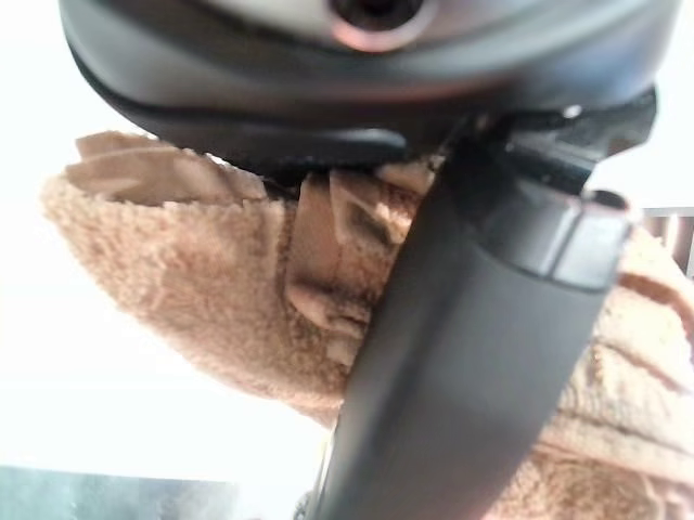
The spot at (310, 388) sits 8 cm from the camera.
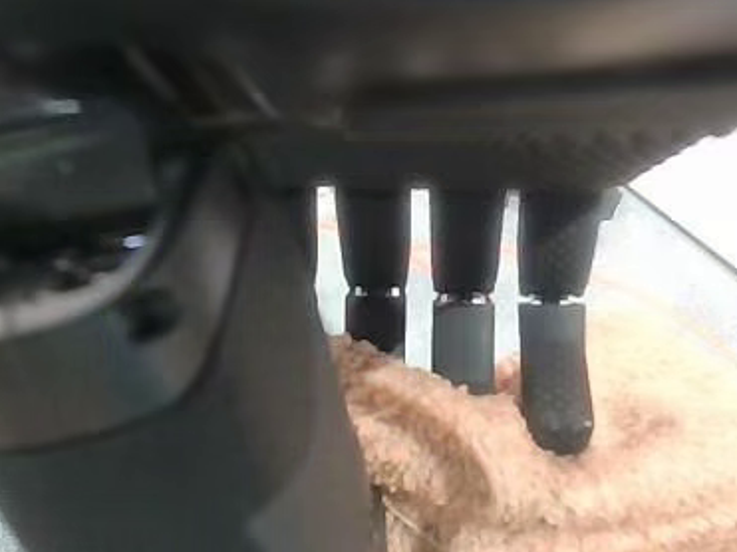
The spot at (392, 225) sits 13 cm from the camera.
